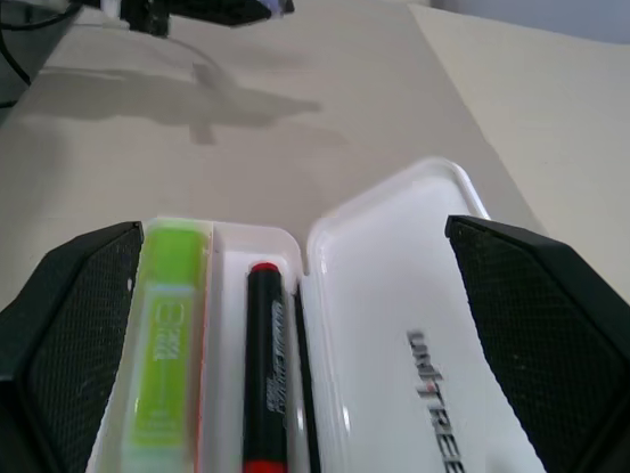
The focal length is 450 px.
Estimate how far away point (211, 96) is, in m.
0.35
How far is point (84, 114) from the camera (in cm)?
31.1
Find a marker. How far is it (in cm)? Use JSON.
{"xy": [264, 364], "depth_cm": 19.2}
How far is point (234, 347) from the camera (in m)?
0.22
